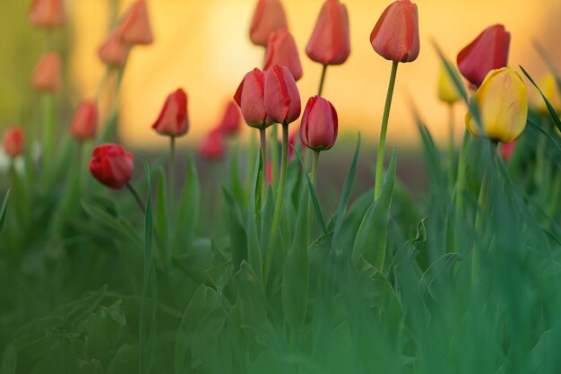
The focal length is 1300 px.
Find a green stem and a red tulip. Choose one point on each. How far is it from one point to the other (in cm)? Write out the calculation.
Green stem: pixel (279, 198), depth ≈ 110.1 cm
Red tulip: pixel (485, 54), depth ≈ 115.4 cm
Gap in the image plane ≈ 22.2 cm
Depth gap = 115.4 - 110.1 = 5.3 cm
Distance = sqrt(gap in the image plane^2 + depth gap^2) = sqrt(22.2^2 + 5.3^2) = 22.8 cm
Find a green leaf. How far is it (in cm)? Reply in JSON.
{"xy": [376, 224], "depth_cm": 110.8}
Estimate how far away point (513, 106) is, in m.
1.06
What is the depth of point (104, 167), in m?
1.27
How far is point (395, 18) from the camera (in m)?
1.11
